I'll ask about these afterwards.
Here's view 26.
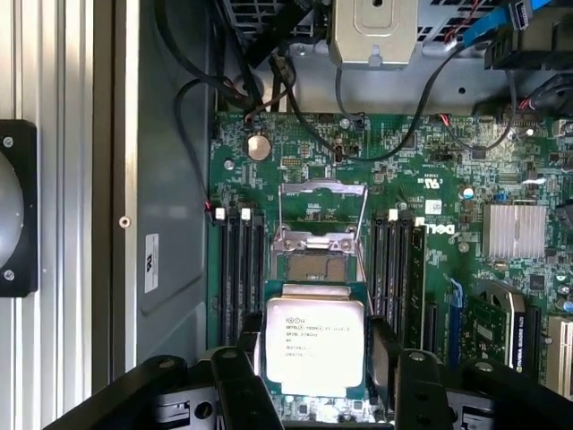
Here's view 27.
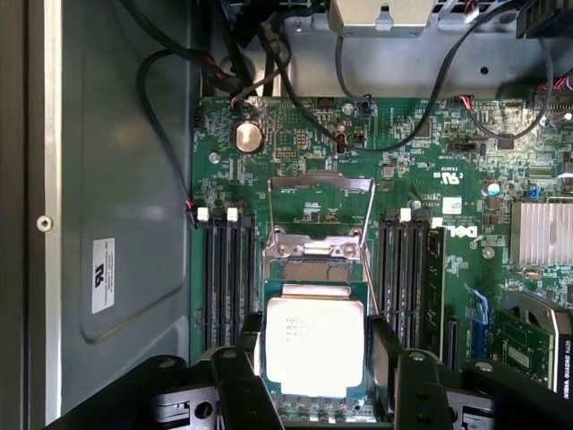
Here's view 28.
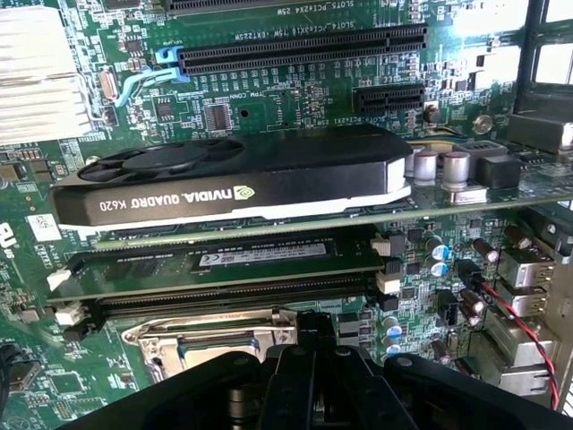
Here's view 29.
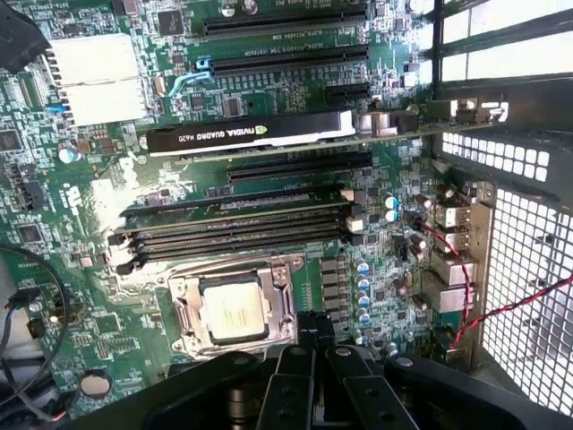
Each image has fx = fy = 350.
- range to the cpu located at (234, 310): 247 millimeters.
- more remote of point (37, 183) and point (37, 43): Point (37, 183).
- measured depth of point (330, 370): 100 millimeters.
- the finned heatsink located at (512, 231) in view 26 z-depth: 275 millimeters.
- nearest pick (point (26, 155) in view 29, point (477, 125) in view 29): Point (477, 125) in view 29.
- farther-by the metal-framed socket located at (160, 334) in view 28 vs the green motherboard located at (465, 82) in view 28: 43 millimeters.
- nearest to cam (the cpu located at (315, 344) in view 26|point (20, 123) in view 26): The cpu located at (315, 344) in view 26.
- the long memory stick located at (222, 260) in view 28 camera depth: 150 millimeters.
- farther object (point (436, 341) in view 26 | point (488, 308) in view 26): Point (436, 341) in view 26.
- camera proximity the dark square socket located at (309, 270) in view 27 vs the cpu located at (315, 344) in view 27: The cpu.
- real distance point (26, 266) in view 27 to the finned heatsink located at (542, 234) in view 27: 280 millimeters.
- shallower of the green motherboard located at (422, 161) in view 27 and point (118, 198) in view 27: Point (118, 198) in view 27.
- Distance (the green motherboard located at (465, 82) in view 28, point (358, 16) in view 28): 51 millimeters.
